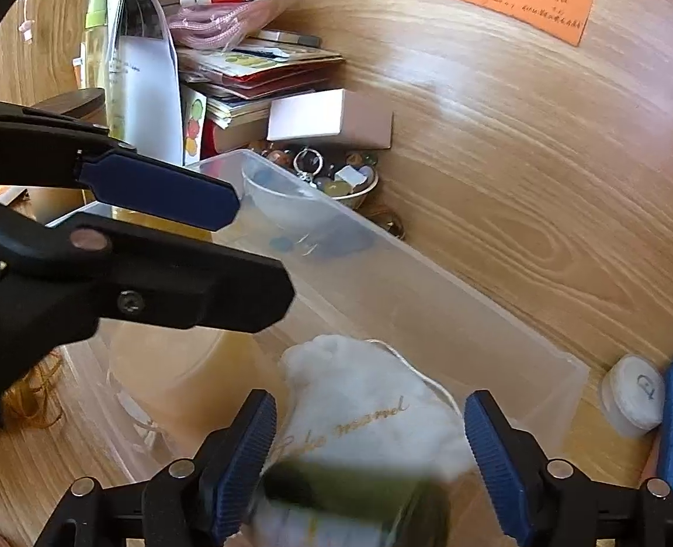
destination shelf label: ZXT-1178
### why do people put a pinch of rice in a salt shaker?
the rice soaks up moisture so the salt doesn't clump.

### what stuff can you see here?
plastic bin, white drawstring pouch, bowl of beads, stacked papers, small box, orange note, gripper fingers

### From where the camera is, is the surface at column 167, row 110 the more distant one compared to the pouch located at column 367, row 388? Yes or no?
yes

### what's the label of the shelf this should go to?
shelf ZXT-1178

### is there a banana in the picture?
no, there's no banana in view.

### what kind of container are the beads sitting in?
bowl

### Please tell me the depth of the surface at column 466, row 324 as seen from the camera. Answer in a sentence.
The estimated depth of the surface at column 466, row 324 from the camera is 17.1 cm.

